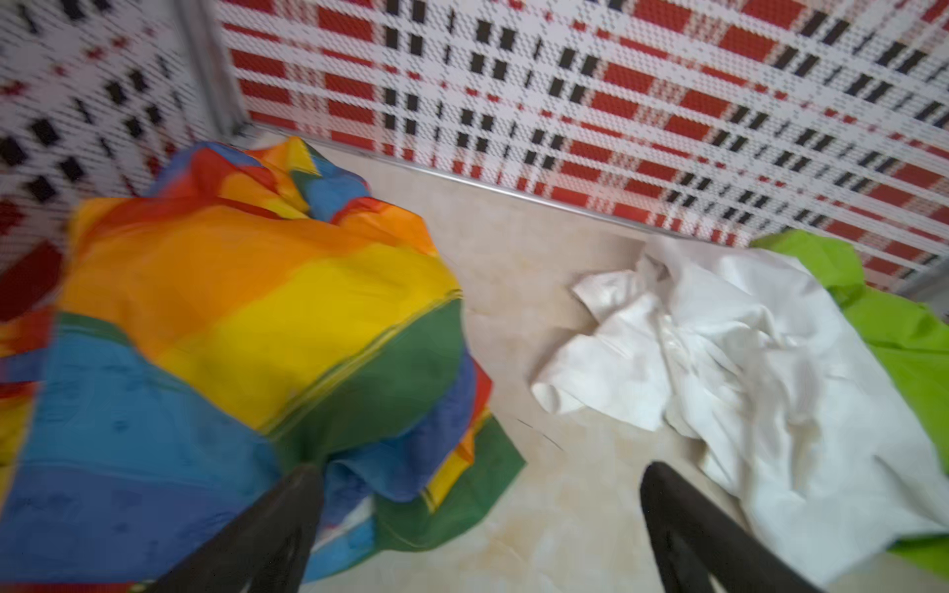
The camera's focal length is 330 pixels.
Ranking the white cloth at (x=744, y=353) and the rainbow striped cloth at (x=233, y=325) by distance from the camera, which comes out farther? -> the white cloth
